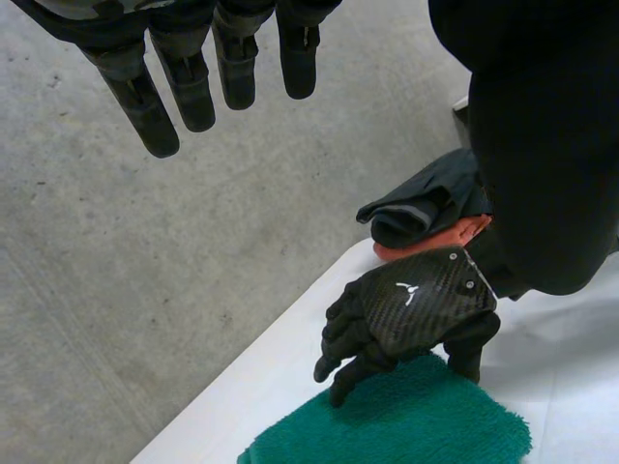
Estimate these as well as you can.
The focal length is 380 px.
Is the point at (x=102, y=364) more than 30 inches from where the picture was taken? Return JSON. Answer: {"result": false}
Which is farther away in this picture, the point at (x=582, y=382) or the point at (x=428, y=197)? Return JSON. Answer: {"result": "point at (x=428, y=197)"}
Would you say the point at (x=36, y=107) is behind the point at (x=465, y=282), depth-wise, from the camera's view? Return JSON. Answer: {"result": true}
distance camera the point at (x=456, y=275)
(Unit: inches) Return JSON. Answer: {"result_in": 11.1}
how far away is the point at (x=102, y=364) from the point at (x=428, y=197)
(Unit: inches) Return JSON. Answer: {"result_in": 22.7}
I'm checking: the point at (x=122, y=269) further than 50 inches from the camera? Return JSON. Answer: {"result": false}
